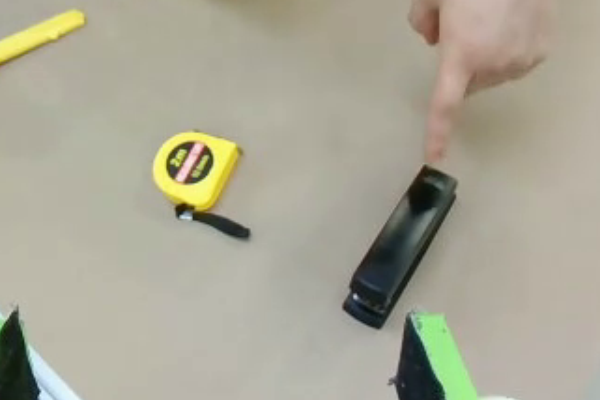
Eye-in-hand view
Query: Next: overall length of the black desk stapler.
Result: 4.7 inches
